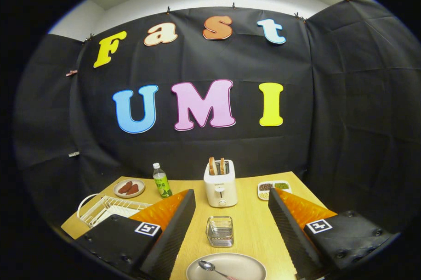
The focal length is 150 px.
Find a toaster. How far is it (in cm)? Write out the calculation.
Position in the image: (220, 183)
Opposite edges: (205, 185), (235, 182)
Span in pixels = sqrt((235 - 205)**2 + (185 - 182)**2) = 30 px
Actual span ~ 11.3 cm
Depth = focal length * actual span / span in pixels = 150 * 11.3 / 30 = 56.5 cm
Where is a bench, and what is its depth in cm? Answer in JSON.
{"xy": [256, 232], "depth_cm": 40.1}
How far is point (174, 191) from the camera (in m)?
0.681
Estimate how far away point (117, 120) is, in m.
0.730
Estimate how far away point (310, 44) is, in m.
0.848
